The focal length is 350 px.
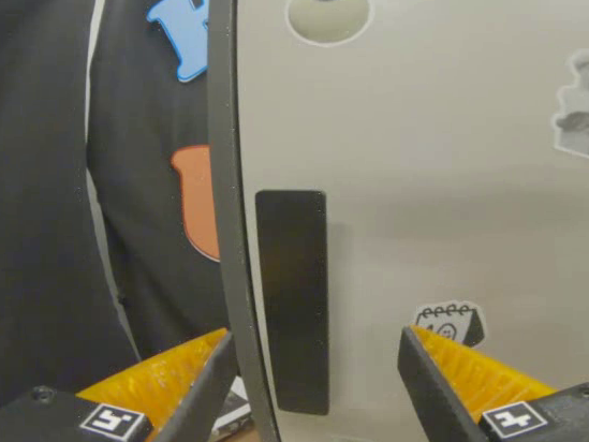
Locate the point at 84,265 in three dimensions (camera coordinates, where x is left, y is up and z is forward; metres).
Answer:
(0.584, -0.152, 0.826)

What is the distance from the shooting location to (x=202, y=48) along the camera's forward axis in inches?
28.96

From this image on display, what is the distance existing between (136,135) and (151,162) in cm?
10.0

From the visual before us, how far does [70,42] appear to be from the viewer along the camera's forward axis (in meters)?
0.710

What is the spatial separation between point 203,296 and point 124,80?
2.327ft

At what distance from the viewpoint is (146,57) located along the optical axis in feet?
2.568

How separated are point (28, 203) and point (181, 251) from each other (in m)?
0.445

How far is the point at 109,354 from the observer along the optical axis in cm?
86.9

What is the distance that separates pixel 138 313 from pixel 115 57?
2.887 ft

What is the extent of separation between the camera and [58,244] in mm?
762

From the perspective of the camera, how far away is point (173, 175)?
2.674 feet

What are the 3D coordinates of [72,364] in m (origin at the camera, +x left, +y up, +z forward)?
(0.643, -0.489, 0.760)

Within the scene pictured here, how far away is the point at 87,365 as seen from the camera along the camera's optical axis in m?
0.800

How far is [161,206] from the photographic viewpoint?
0.840m

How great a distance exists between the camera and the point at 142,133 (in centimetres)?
81.8

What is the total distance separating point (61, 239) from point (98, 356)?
0.413 metres

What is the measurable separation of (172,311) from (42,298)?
37.9 cm

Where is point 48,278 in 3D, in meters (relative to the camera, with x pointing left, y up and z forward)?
(0.650, -0.188, 0.732)
